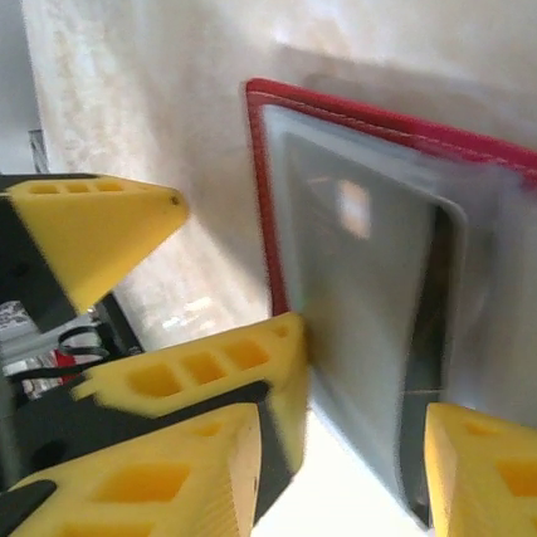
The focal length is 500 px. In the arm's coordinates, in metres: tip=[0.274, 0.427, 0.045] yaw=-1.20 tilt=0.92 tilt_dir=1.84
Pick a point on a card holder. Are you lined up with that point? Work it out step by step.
Card holder: at (497, 278)
Going straight down, the gripper lands at: (412, 388)
Offset right in the picture: about 0.011 m
Offset up in the picture: about 0.027 m
Picture right, in the arm's axes = (cos(yaw), sin(yaw)) = (cos(-1.20), sin(-1.20)) = (0.362, -0.932)
Picture up, in the arm's axes = (-sin(yaw), cos(yaw)) = (0.932, 0.362)
Move = offset right * picture right + offset up * picture up = 0.011 * (0.362, -0.932) + 0.027 * (0.932, 0.362) = (0.029, 0.000) m
Goal = tip + move = (0.274, 0.427) + (0.029, 0.000) = (0.303, 0.427) m
Length of the move = sqrt(0.029^2 + 0.000^2) = 0.029 m
Lined up (within 0.02 m)? 0.029 >= 0.02, so no
